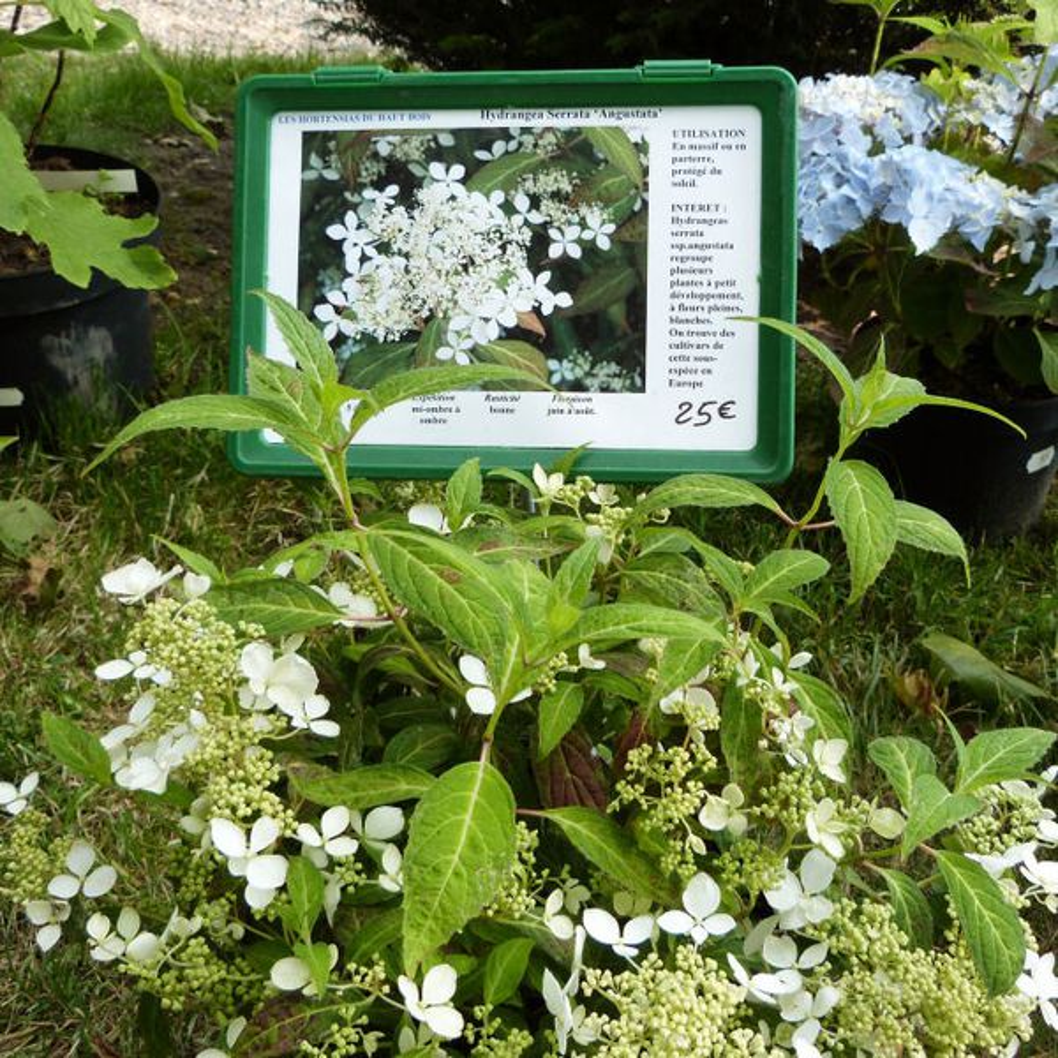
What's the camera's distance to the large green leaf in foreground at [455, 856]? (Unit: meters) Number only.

0.910

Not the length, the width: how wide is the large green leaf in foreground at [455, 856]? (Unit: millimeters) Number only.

44

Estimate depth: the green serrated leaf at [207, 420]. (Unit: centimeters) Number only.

97.3

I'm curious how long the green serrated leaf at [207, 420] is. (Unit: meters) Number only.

0.097

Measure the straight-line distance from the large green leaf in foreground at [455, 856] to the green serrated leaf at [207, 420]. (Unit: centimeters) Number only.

22.5

